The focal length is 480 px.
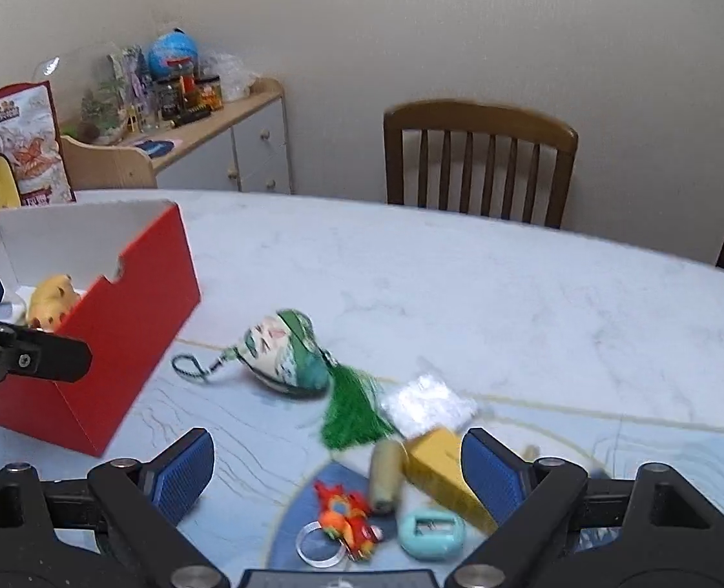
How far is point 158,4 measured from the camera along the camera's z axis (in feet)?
3.55

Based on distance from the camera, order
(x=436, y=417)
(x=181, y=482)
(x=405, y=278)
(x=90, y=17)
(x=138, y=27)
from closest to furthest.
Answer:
(x=181, y=482), (x=436, y=417), (x=405, y=278), (x=90, y=17), (x=138, y=27)

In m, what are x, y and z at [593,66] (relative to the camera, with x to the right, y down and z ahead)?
(0.555, -0.548, 0.970)

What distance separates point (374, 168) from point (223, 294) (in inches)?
34.78

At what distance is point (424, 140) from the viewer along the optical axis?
3.601ft

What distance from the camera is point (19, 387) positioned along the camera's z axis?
26.9cm

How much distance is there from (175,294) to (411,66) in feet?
3.04

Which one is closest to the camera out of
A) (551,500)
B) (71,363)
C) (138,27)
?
(551,500)

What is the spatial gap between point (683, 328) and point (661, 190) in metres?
0.87

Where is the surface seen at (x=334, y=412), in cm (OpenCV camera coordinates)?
(-1.9, 8.4, 33.9)

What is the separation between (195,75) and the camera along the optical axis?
113.1cm

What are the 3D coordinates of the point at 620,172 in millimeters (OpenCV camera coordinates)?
(666, -320, 1090)

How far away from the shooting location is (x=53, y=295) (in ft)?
1.33

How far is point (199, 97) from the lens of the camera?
102.1 centimetres

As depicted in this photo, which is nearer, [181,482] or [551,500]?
[551,500]

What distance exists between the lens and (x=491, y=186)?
1129 millimetres

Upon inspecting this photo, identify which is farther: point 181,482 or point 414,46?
point 414,46

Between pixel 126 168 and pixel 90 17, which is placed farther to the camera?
pixel 90 17

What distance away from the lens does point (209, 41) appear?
115.1 centimetres

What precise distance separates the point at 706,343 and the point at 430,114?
2.661ft

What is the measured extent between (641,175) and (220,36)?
1.16 metres

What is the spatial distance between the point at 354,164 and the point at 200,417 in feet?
3.42

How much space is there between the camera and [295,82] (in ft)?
3.87
